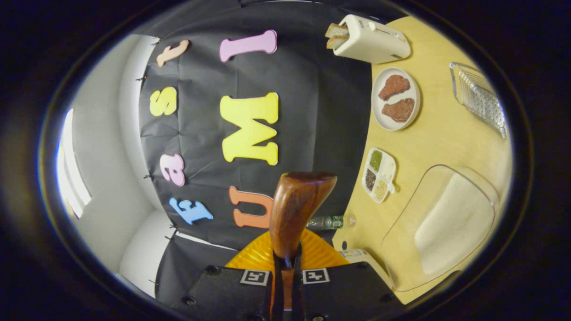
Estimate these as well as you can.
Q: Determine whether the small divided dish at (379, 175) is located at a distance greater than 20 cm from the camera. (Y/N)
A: Y
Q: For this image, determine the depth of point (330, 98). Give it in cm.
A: 56.2 cm
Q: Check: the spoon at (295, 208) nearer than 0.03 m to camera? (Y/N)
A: N
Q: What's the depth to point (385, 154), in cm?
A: 39.4 cm
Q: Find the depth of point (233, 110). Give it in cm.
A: 64.3 cm
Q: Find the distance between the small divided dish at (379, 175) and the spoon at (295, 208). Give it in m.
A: 0.448 m
